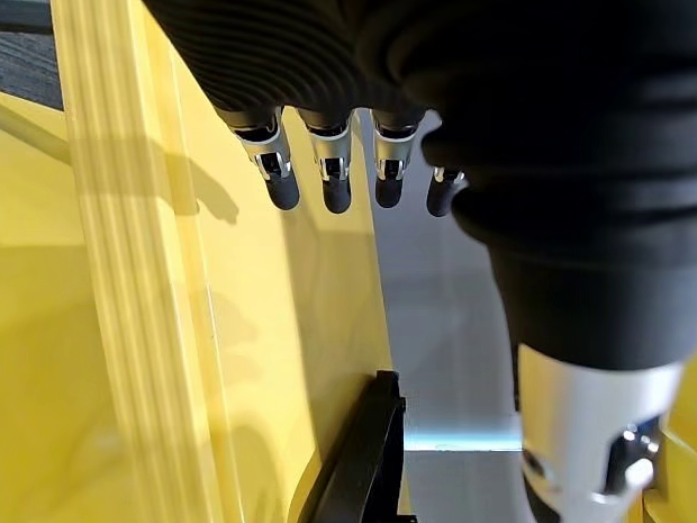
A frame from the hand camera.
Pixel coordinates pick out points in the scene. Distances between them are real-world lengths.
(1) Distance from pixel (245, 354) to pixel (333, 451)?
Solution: 177 millimeters.
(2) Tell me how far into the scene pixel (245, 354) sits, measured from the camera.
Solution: 204 millimeters.
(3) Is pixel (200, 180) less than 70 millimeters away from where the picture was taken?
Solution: No.
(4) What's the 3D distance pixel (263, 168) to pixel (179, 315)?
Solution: 81 millimeters.
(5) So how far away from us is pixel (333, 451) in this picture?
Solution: 321 millimeters.
